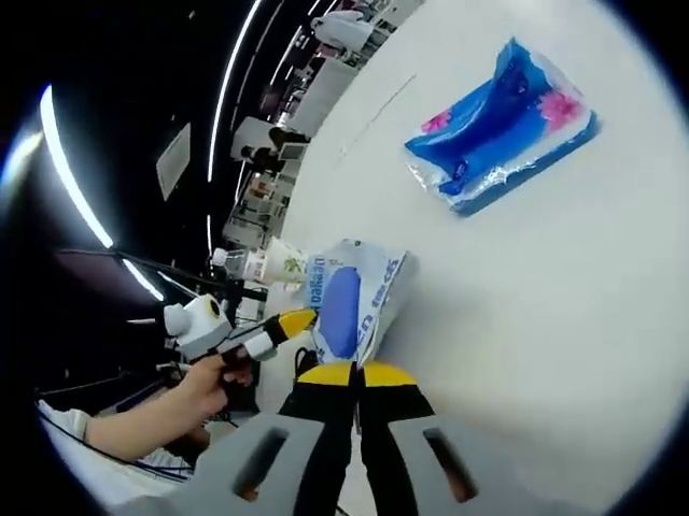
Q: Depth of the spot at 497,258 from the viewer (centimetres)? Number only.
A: 11.1
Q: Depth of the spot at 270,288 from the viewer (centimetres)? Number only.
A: 73.1
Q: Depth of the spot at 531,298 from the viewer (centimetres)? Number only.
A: 8.7
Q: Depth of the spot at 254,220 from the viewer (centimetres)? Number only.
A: 530.7
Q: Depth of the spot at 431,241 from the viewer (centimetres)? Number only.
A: 16.4
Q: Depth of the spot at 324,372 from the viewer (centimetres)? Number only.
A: 9.3
